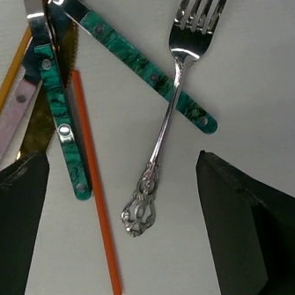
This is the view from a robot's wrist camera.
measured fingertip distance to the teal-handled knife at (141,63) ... 0.090 m
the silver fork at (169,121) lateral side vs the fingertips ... right
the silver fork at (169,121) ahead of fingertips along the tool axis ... 0.068 m
